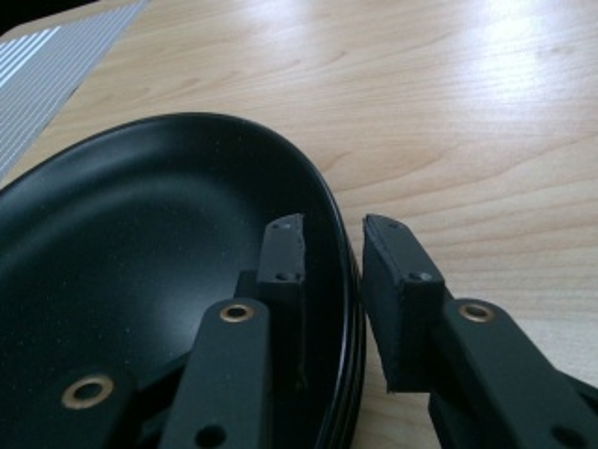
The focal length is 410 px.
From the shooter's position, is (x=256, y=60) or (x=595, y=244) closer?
(x=595, y=244)

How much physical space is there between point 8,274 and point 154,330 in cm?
9.0

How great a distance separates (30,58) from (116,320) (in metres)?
0.476

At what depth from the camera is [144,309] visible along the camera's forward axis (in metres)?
0.172

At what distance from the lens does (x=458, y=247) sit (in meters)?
0.158

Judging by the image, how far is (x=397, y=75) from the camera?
0.235 meters

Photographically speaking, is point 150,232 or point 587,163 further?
point 150,232

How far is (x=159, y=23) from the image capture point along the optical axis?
419mm

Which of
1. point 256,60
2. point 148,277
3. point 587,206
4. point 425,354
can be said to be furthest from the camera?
point 256,60

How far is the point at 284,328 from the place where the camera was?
7.3cm

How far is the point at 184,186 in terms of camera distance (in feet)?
0.625

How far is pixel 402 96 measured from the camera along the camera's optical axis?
222 mm

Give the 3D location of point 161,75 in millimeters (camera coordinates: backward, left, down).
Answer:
(-340, 115, -125)

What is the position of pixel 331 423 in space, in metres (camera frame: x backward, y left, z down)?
(-0.074, -0.006, 0.037)

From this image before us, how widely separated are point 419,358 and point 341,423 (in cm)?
1.9

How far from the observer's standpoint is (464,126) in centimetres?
19.4

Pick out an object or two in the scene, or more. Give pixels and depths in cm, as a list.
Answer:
- top plate (111,253): 19.0 cm

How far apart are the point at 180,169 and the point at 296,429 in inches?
5.44
